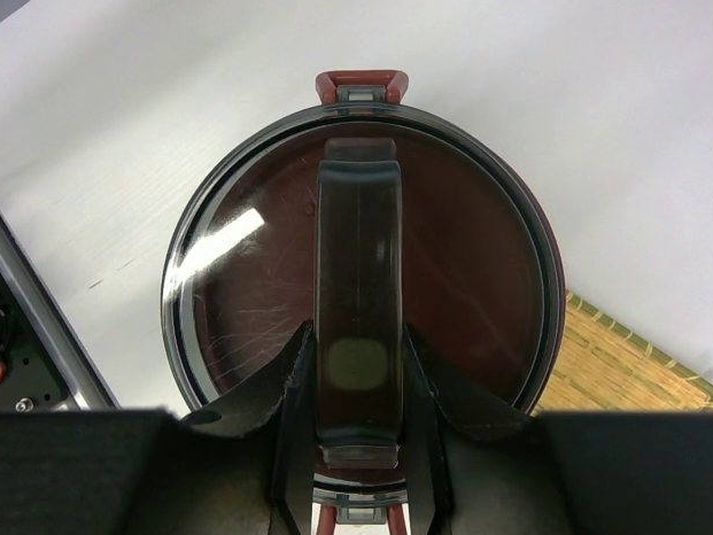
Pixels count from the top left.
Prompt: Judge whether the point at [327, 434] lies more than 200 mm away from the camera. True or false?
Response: False

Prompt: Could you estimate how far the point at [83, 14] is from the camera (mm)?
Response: It's about 450 mm away.

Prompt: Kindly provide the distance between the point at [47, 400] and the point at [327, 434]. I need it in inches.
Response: Around 16.7 in.

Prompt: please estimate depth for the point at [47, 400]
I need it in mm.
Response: 420 mm.

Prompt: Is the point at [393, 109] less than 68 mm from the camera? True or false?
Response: False

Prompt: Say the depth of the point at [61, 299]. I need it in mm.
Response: Roughly 433 mm.

